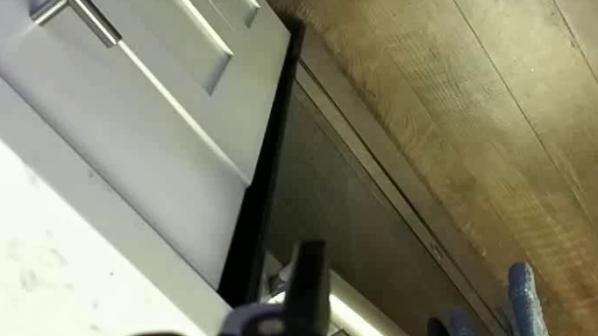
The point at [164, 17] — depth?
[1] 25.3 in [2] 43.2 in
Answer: 1
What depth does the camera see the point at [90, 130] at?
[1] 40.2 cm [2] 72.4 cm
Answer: 1
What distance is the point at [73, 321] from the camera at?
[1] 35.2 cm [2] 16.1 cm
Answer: 1
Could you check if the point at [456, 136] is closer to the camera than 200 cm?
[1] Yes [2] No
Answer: 1
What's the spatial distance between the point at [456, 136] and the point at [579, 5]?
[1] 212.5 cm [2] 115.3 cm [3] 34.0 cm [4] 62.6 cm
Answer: 3
